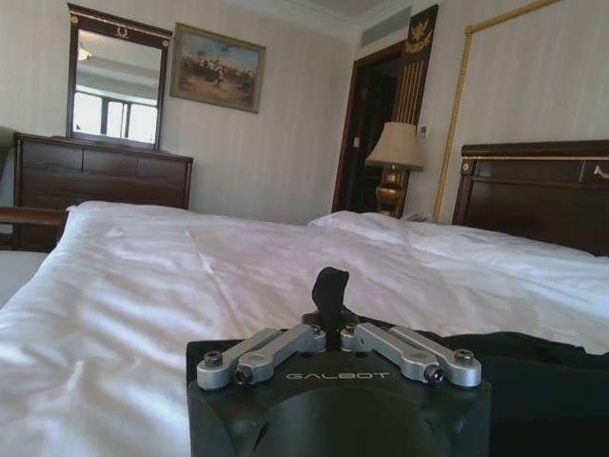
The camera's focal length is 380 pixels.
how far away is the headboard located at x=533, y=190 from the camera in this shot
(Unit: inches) 80 inches
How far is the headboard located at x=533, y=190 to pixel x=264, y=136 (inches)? 96 inches
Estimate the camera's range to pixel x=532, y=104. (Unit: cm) 210 centimetres
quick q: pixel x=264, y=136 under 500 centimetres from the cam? yes
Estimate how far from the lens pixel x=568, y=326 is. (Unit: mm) 756 millimetres
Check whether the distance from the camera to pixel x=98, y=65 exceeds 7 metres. no
